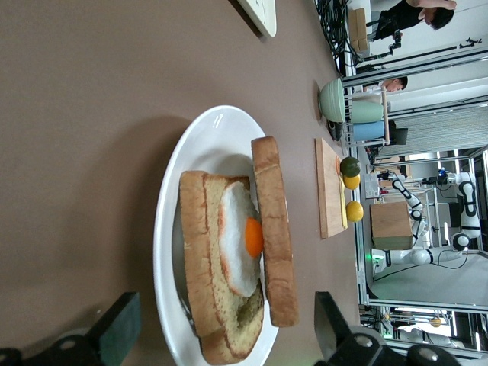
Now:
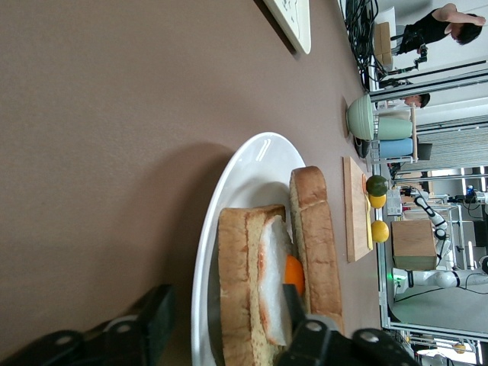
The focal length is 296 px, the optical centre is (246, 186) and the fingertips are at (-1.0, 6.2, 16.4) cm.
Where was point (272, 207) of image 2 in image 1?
[235, 176]
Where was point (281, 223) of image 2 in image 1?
[244, 189]
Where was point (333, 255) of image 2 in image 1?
[284, 211]
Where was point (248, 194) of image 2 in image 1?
[213, 164]
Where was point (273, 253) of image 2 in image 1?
[233, 213]
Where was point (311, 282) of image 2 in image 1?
[265, 235]
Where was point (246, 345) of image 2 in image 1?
[207, 288]
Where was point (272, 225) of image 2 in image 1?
[232, 189]
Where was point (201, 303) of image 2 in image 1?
[163, 248]
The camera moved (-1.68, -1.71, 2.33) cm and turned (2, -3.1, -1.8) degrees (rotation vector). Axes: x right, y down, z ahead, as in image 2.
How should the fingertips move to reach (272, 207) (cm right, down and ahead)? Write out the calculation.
Same point in image 1: (235, 176)
Lens distortion: small
Without the rotation = (235, 176) rotated by (-2, 3.1, 1.8) degrees = (251, 186)
Parallax in x = 251 - 272 = -21 px
Pixels from centre = 251 - 246 = 5 px
Depth = (focal length * move right - pixels from centre * move ahead) / parallax = (296 * (-1.68) - 5 * 2.33) / (-21) = (-497.28 - 11.65) / (-21) = -508.93 / (-21) = 24.2 cm
Right of the camera = (x - centre x) * depth / focal length = (272 - 246) * 24.2 / 296 = 2.1 cm
Down from the camera = (y - centre y) * depth / focal length = (207 - 186) * 24.2 / 296 = 1.7 cm
Offset = (right, down, depth) - fingertips = (2.1, 1.7, 24.2) - (-1.0, 6.2, 16.4) = (3.1, -4.5, 7.8) cm
Would closing now pinch that exact spot? no
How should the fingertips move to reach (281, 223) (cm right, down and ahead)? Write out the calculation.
Same point in image 1: (244, 189)
Lens distortion: small
Without the rotation = (244, 189) rotated by (-2, 3.1, 1.8) degrees = (260, 200)
Parallax in y = 200 - 223 = -23 px
Pixels from centre = 200 - 186 = 14 px
Depth = (focal length * move down - pixels from centre * move ahead) / parallax = (296 * (-1.71) - 14 * 2.33) / (-23) = (-506.16 - 32.62) / (-23) = -538.78 / (-23) = 23.4 cm
Right of the camera = (x - centre x) * depth / focal length = (281 - 246) * 23.4 / 296 = 2.8 cm
Down from the camera = (y - centre y) * depth / focal length = (223 - 186) * 23.4 / 296 = 2.9 cm
Offset = (right, down, depth) - fingertips = (2.8, 2.9, 23.4) - (-1.0, 6.2, 16.4) = (3.8, -3.3, 7.0) cm
Would closing now pinch that exact spot? no
